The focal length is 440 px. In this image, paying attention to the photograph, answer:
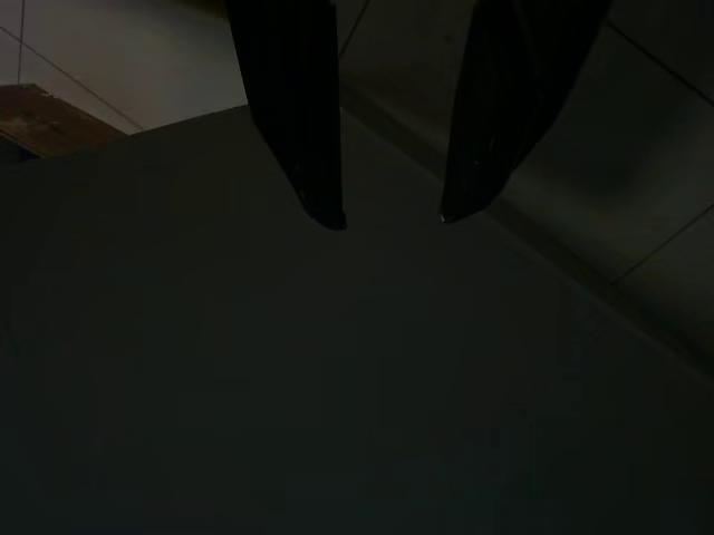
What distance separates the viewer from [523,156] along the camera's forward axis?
0.08 m

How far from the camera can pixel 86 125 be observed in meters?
0.85

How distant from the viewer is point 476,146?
0.265 feet

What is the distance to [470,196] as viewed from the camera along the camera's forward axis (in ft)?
0.29

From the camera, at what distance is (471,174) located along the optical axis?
85 millimetres

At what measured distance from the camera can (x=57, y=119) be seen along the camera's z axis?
0.83 meters

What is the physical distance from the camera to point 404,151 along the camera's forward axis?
61.6 centimetres

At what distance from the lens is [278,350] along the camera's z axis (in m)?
0.28
